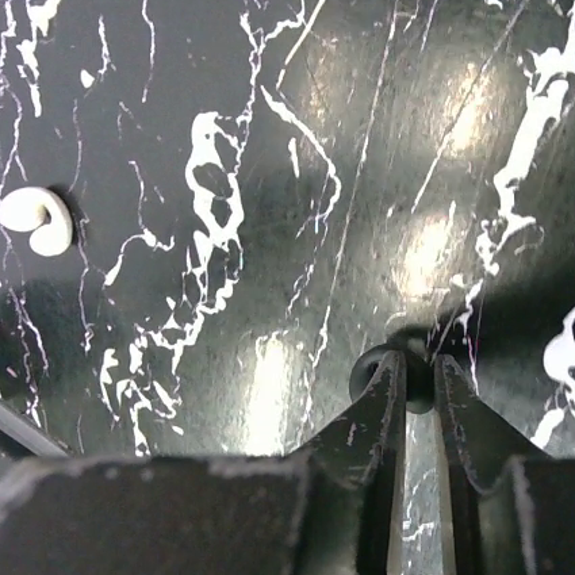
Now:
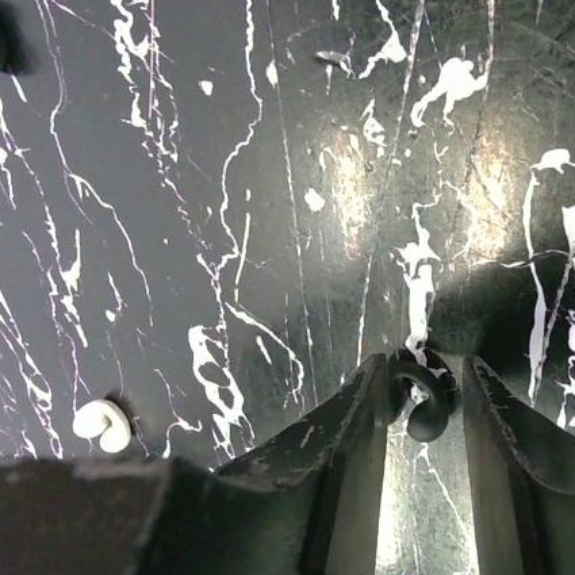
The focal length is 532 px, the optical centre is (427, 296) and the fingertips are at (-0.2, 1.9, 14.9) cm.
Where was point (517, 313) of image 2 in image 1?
out of view
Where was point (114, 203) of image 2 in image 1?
out of view
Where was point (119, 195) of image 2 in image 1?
out of view
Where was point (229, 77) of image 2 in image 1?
out of view
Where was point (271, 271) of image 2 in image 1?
[341, 54]
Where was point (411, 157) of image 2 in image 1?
out of view
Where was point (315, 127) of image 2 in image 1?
out of view
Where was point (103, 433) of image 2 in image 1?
[35, 230]
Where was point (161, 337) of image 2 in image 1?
[153, 119]
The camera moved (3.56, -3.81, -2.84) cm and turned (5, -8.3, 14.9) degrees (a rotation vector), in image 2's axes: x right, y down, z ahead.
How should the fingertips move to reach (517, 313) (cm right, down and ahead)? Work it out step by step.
Same point in image 1: out of view, so can't triangulate
Estimated depth ≈ 13.9 cm
Right of the camera = (x - centre x) × depth / focal length = (517 - 427) × 13.9 / 532 = 2.4 cm
Down from the camera = (y - centre y) × depth / focal length = (313 - 296) × 13.9 / 532 = 0.4 cm
Offset = (right, down, depth) - fingertips = (2.4, 0.4, 13.9) - (-0.2, 1.9, 14.9) = (2.6, -1.5, -1.0) cm
Between the fingers? maybe
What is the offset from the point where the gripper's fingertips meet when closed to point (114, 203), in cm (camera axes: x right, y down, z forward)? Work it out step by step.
Same point in image 1: out of view, so can't triangulate
Estimated depth ≈ 20.2 cm
Right of the camera = (x - centre x) × depth / focal length = (114 - 427) × 20.2 / 532 = -11.9 cm
Down from the camera = (y - centre y) × depth / focal length = (203 - 296) × 20.2 / 532 = -3.5 cm
Offset = (right, down, depth) - fingertips = (-11.9, -3.5, 20.2) - (-0.2, 1.9, 14.9) = (-11.7, -5.4, 5.3) cm
Between the fingers? no
